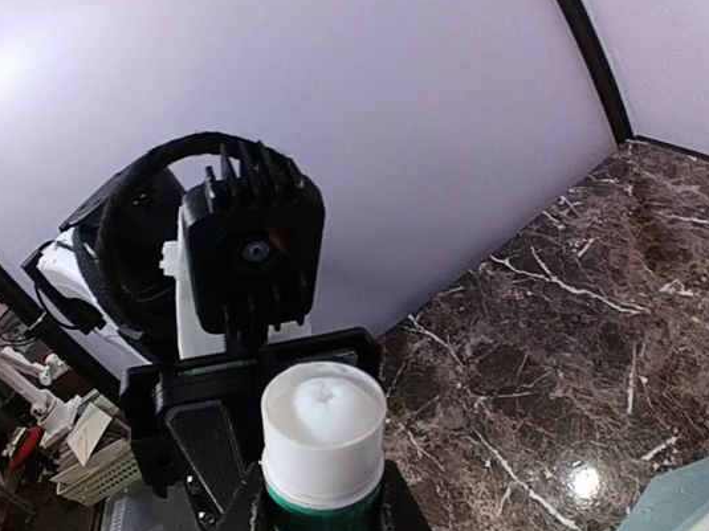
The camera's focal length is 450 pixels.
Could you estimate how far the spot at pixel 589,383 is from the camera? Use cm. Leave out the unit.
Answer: 44.1
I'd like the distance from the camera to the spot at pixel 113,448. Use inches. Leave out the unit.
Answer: 27.6
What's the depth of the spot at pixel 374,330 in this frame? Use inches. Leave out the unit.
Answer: 30.1
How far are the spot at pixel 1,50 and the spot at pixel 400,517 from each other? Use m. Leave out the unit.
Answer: 0.710
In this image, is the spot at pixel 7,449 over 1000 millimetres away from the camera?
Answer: yes
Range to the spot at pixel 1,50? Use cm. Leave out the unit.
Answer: 44.7
